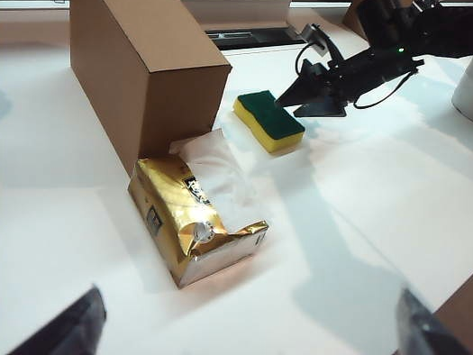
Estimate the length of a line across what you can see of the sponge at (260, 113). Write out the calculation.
True span ≈ 11.5 cm
Edges: (243, 95), (292, 147)
Span in the image = √((292 − 243)² + (147 − 95)²) = 71 px
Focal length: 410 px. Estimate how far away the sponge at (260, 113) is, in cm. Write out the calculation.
Distance = focal length × true span ÷ span in the image = 410 × 11.5 ÷ 71 = 66.4 cm
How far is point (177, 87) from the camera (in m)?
0.414
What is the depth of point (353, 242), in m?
0.558
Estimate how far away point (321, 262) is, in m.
0.514
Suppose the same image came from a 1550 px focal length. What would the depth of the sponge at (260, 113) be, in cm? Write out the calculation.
Distance = focal length × true span ÷ span in the image = 1550 × 11.5 ÷ 71 = 251.1 cm
